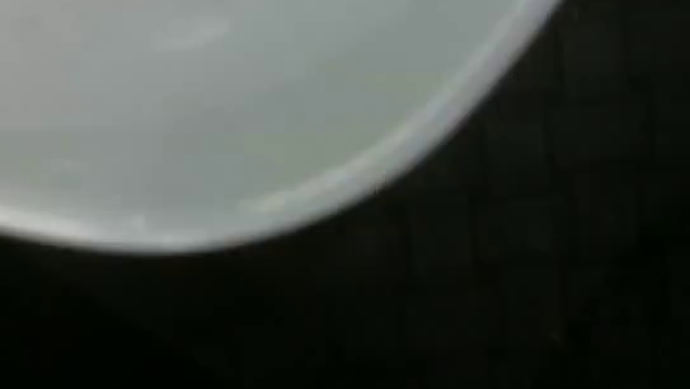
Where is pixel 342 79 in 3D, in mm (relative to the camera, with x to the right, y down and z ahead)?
(0, -11, 108)

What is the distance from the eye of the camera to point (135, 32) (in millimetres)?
114

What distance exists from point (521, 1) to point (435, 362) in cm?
5.5

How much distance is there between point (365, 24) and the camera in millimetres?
110

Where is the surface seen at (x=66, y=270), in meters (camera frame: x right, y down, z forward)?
(-0.033, 0.009, 0.133)

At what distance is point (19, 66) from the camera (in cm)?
11.0

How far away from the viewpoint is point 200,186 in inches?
4.13

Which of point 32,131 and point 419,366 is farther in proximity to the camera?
point 419,366

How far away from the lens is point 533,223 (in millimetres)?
142

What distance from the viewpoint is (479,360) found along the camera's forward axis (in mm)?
145

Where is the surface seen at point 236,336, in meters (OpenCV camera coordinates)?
(-0.013, 0.017, 0.139)

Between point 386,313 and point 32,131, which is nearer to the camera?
point 32,131

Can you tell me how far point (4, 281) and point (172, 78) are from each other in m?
0.04

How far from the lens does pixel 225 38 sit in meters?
0.11

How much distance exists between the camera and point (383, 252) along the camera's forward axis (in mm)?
140

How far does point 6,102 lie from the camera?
0.11 meters

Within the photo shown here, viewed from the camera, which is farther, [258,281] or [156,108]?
[258,281]

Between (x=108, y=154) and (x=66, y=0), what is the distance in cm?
2.0

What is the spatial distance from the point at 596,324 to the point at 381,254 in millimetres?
29
